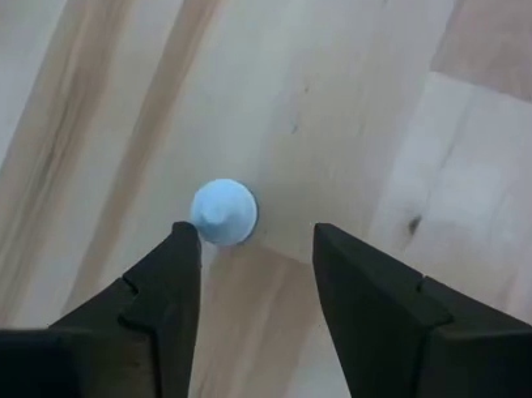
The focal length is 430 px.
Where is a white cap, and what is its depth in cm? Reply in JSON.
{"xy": [222, 212], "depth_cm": 12.6}
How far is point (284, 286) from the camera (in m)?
0.139
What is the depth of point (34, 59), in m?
0.160
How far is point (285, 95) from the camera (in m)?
0.144
